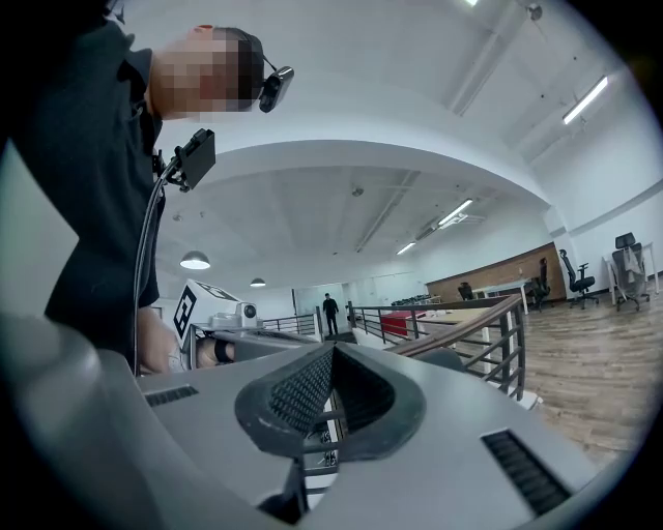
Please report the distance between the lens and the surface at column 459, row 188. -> 116.5in.
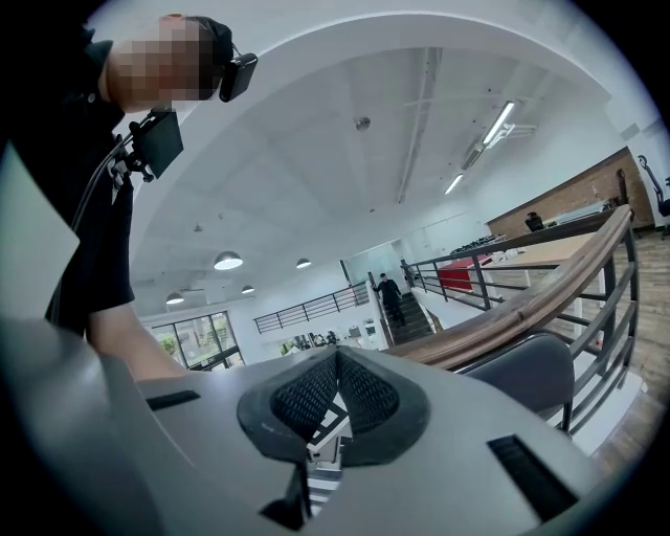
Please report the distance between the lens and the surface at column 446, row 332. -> 9.5in.
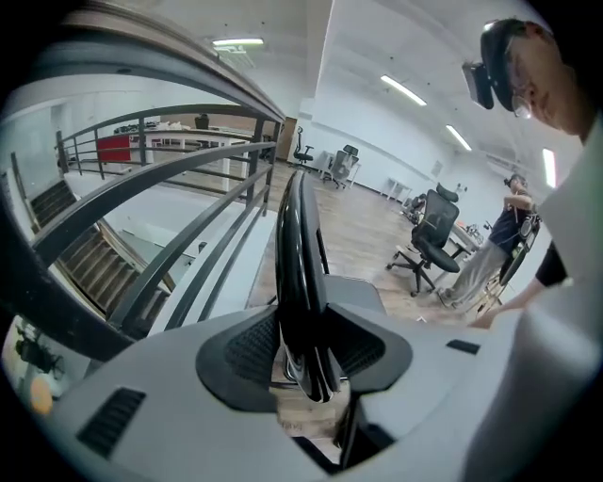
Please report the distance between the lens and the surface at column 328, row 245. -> 59.2in.
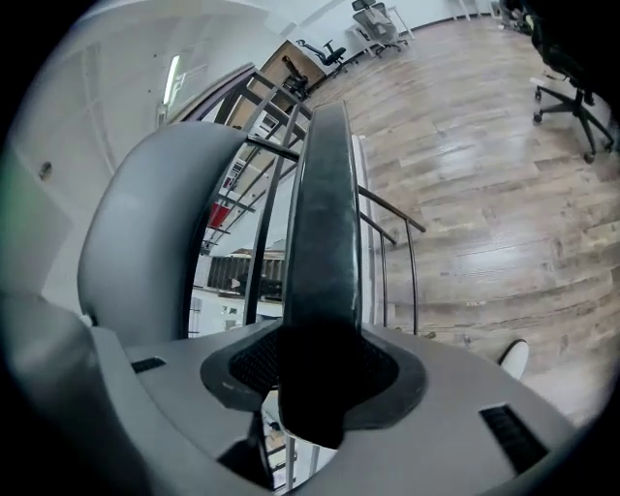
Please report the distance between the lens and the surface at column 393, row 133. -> 34.2in.
